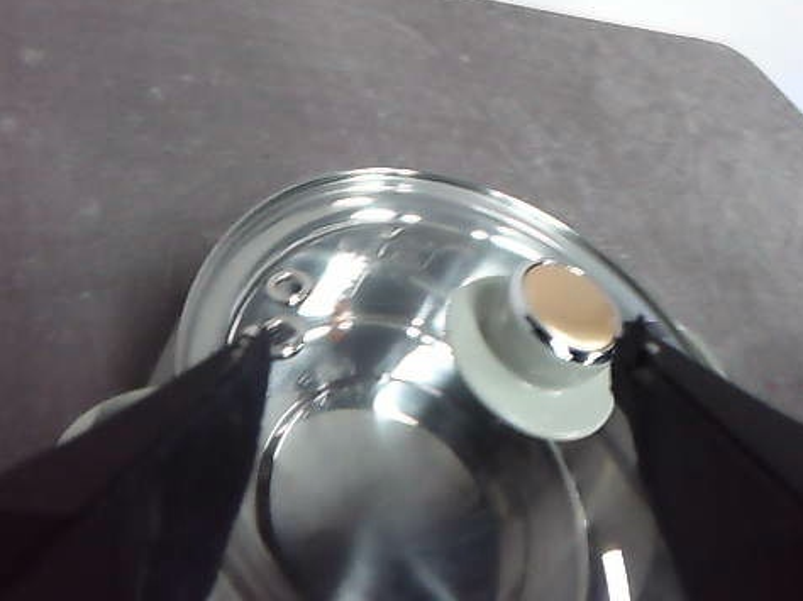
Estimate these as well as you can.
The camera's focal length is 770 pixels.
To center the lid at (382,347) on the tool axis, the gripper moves 3.2 centimeters left and 13.3 centimeters down.
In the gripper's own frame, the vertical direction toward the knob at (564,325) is down.
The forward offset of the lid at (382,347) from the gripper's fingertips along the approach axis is 22.6 centimeters.
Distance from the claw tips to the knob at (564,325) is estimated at 13.8 centimeters.
